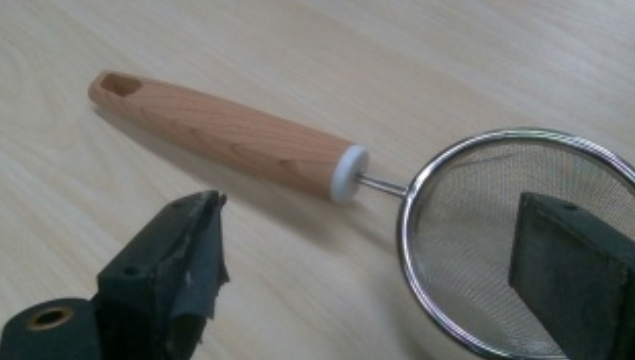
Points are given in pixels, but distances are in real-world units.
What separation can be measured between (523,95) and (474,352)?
0.361 ft

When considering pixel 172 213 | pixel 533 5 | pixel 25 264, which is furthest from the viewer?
pixel 533 5

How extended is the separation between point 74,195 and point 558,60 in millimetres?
206

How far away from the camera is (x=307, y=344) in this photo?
132mm

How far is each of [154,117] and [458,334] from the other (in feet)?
0.419

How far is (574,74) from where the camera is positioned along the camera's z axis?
18.7 centimetres

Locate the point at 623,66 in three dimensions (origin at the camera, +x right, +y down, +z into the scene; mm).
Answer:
(132, -49, 188)

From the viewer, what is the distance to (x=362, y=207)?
157mm

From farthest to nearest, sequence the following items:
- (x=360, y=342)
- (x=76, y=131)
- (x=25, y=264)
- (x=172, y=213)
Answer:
(x=76, y=131) → (x=25, y=264) → (x=360, y=342) → (x=172, y=213)

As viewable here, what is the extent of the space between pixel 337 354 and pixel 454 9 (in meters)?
0.170

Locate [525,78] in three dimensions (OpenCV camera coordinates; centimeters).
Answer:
(8.8, -4.3, 18.7)

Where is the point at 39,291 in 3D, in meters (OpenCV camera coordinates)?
(-0.092, 0.037, 0.147)

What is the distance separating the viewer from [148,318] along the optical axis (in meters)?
0.064

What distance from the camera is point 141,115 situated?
16.9 cm

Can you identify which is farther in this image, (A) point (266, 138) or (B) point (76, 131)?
(B) point (76, 131)

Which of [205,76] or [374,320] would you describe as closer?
[374,320]

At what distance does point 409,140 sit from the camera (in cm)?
17.2

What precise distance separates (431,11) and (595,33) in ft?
0.244

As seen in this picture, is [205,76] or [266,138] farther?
[205,76]

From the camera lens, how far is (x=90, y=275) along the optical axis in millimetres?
149

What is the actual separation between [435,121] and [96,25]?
172 mm

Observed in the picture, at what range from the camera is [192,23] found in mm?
220

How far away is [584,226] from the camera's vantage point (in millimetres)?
79
